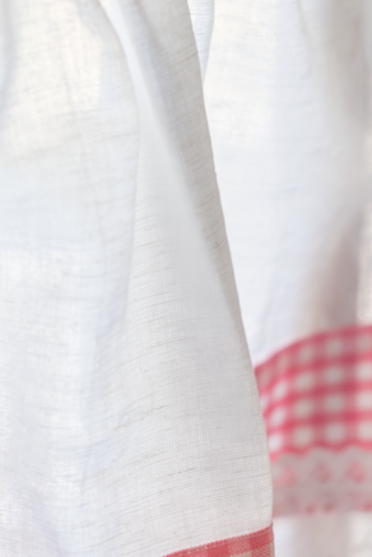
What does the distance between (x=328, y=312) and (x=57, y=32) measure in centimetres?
29

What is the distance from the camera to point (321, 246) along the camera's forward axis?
669mm

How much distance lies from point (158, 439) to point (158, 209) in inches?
4.2

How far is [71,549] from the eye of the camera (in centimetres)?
53

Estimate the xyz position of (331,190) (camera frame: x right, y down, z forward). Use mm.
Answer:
(85, -51, 652)

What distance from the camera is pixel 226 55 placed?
611mm

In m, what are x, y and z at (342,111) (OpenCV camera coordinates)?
(0.09, -0.10, 0.64)

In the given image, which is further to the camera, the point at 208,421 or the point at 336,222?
the point at 336,222

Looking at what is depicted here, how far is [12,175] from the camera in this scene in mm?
486

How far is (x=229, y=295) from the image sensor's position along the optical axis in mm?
523

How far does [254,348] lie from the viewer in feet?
2.20

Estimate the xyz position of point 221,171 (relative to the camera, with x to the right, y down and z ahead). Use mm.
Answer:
(20, -59, 626)

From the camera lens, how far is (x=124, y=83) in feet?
1.61

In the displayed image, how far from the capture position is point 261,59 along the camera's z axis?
0.61 m

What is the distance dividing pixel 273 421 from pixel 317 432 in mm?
30

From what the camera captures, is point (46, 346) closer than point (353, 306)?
Yes

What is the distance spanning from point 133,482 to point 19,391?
69mm

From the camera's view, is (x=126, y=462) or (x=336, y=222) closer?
(x=126, y=462)

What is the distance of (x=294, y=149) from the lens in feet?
2.06

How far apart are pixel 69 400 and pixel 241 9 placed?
0.75 feet

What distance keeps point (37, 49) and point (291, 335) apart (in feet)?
0.91
